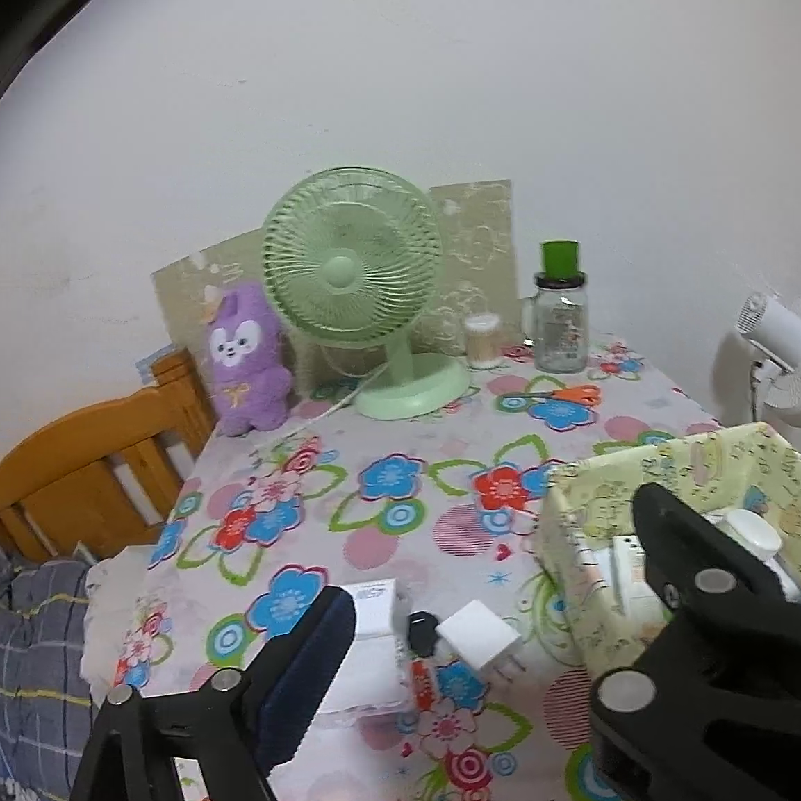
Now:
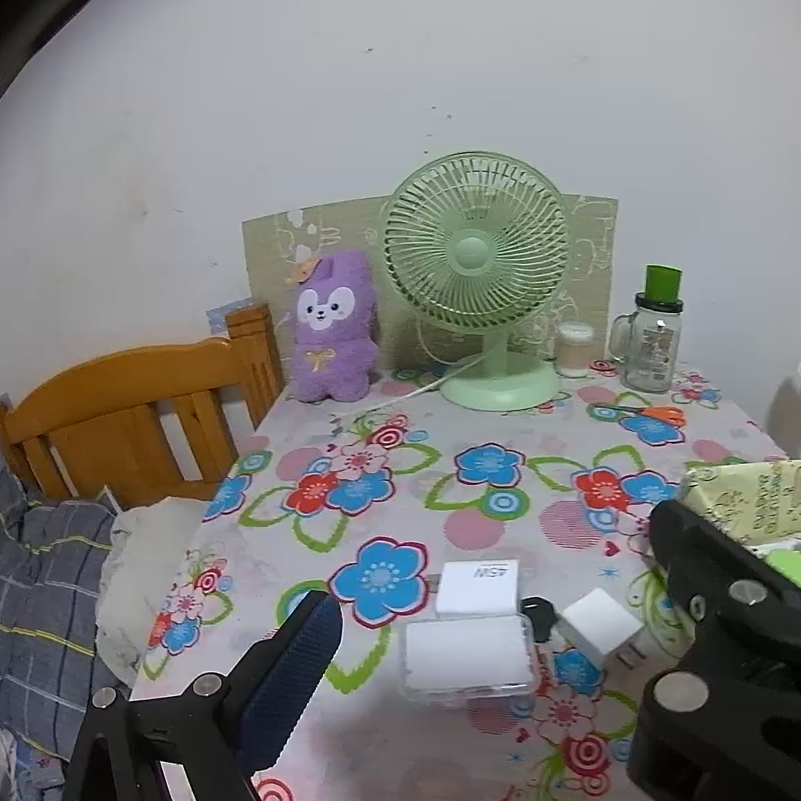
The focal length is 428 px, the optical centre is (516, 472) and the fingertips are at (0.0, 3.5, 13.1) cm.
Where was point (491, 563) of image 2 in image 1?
[371, 584]
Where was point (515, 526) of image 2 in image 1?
[409, 540]
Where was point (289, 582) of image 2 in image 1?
[215, 618]
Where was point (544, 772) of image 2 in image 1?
[428, 786]
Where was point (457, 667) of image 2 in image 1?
[344, 688]
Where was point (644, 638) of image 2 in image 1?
[530, 646]
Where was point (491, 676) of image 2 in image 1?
[372, 696]
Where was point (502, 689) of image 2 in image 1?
[383, 707]
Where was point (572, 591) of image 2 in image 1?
[457, 602]
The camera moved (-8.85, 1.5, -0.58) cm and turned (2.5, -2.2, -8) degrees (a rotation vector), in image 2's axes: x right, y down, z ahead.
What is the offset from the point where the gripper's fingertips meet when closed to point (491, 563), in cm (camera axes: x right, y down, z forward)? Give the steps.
Match in image 1: (371, 584)
Lens distortion: too large to triangulate
Depth ≈ 30.2 cm
Right of the camera = (x − centre x) × depth / focal length = (491 − 516) × 30.2 / 428 = -1.8 cm
Down from the camera = (y − centre y) × depth / focal length = (563 − 472) × 30.2 / 428 = 6.4 cm
From the fingertips = (right, down, depth) − fingertips = (-1.8, 6.4, 30.2) − (0.0, 3.5, 13.1) = (-1.8, 2.9, 17.1) cm
Between the fingers? no
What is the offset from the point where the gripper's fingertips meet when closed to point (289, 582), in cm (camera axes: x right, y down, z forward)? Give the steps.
Match in image 1: (215, 618)
Lens distortion: too large to triangulate
Depth ≈ 31.2 cm
Right of the camera ≈ -18.9 cm
Down from the camera ≈ 9.1 cm
From the fingertips = (right, down, depth) − fingertips = (-18.9, 9.1, 31.2) − (0.0, 3.5, 13.1) = (-18.9, 5.6, 18.1) cm
Between the fingers? no
